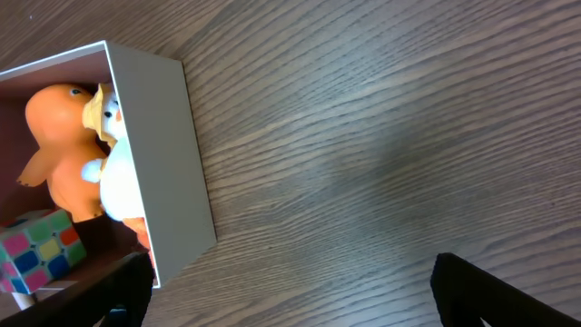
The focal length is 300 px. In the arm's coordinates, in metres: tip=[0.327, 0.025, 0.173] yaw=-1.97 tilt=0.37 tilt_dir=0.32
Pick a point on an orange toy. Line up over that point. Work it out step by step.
Orange toy: at (69, 149)
Going straight down, the gripper lands at: (337, 171)
Error right in the picture ~ -0.250 m
Error up in the picture ~ 0.017 m
Picture right, in the arm's axes = (cos(yaw), sin(yaw)) = (cos(-1.97), sin(-1.97)) = (-0.389, -0.921)
Picture up, in the arm's axes = (-sin(yaw), cos(yaw)) = (0.921, -0.389)
Move = error right * picture right + error up * picture up = -0.250 * (-0.389, -0.921) + 0.017 * (0.921, -0.389) = (0.113, 0.224) m
Target = tip + move = (0.327, 0.025) + (0.113, 0.224) = (0.440, 0.249) m
Distance to move = sqrt(0.113**2 + 0.224**2) = 0.251 m
Lined up before the move (within 0.02 m)? 0.251 >= 0.02, so no
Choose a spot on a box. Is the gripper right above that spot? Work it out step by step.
Box: at (146, 75)
Going straight down, the gripper lands at: (337, 171)
Error right in the picture ~ -0.154 m
Error up in the picture ~ 0.082 m
Picture right, in the arm's axes = (cos(yaw), sin(yaw)) = (cos(-1.97), sin(-1.97)) = (-0.389, -0.921)
Picture up, in the arm's axes = (-sin(yaw), cos(yaw)) = (0.921, -0.389)
Move = error right * picture right + error up * picture up = -0.154 * (-0.389, -0.921) + 0.082 * (0.921, -0.389) = (0.135, 0.110) m
Target = tip + move = (0.327, 0.025) + (0.135, 0.110) = (0.462, 0.135) m
Distance to move = sqrt(0.135**2 + 0.110**2) = 0.174 m
Lined up (within 0.02 m)? 0.174 >= 0.02, so no
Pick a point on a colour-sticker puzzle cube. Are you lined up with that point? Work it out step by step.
Colour-sticker puzzle cube: at (41, 245)
Going straight down, the gripper lands at: (337, 171)
Error right in the picture ~ -0.269 m
Error up in the picture ~ -0.073 m
Picture right, in the arm's axes = (cos(yaw), sin(yaw)) = (cos(-1.97), sin(-1.97)) = (-0.389, -0.921)
Picture up, in the arm's axes = (-sin(yaw), cos(yaw)) = (0.921, -0.389)
Move = error right * picture right + error up * picture up = -0.269 * (-0.389, -0.921) + (-0.073) * (0.921, -0.389) = (0.037, 0.276) m
Target = tip + move = (0.327, 0.025) + (0.037, 0.276) = (0.364, 0.301) m
Distance to move = sqrt(0.037**2 + 0.276**2) = 0.278 m
Lined up (within 0.02 m)? 0.278 >= 0.02, so no
